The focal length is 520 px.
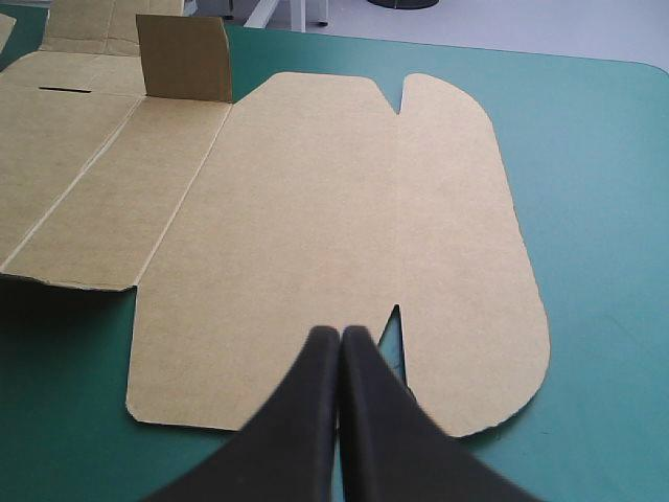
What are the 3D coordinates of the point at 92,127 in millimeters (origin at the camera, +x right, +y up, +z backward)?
(-230, 95, -497)

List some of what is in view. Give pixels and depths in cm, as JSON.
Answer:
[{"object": "lid", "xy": [335, 209], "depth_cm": 42.5}]

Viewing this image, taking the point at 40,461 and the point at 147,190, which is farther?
the point at 147,190

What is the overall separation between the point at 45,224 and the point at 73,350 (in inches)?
4.91

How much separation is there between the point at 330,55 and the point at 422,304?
41.1cm

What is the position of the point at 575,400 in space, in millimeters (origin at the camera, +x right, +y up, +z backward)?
(141, -101, -304)

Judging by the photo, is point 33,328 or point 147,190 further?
point 147,190

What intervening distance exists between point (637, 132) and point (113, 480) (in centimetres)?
56.1

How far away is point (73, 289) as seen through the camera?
1.155 feet

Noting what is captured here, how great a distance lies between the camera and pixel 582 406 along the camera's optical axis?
301mm

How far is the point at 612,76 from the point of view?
64.6cm

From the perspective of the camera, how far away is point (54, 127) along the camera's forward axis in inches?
19.41

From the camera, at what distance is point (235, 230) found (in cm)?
39.8

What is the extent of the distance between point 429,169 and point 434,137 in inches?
2.35

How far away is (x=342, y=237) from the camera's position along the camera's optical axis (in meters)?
0.399

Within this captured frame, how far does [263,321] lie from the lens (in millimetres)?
334

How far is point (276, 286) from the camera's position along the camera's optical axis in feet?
1.171

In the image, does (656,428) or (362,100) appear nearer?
(656,428)
